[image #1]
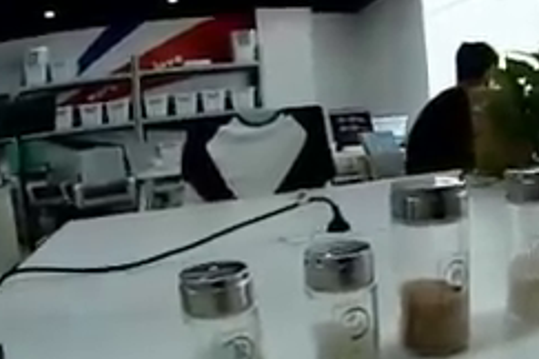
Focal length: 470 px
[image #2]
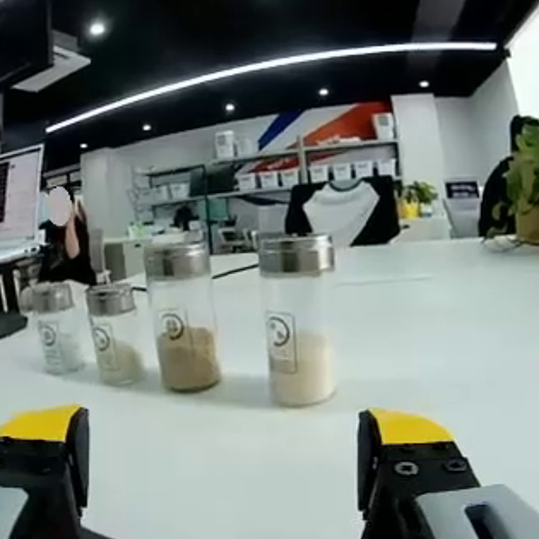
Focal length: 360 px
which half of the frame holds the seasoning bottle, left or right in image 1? Right.
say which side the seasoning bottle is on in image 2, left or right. Left.
